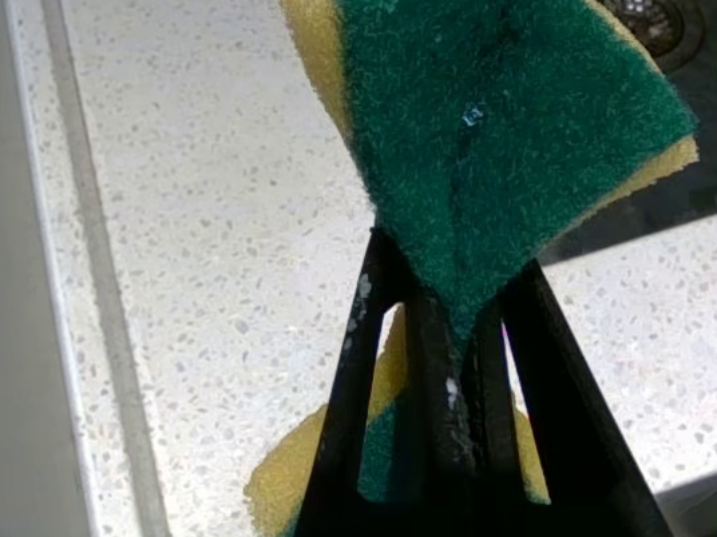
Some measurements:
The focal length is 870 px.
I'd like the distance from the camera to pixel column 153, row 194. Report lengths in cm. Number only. 37.9
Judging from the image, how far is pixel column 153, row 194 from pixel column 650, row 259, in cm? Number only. 21.1
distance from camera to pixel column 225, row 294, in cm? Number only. 35.4
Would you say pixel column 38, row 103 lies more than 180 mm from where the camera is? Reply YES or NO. YES
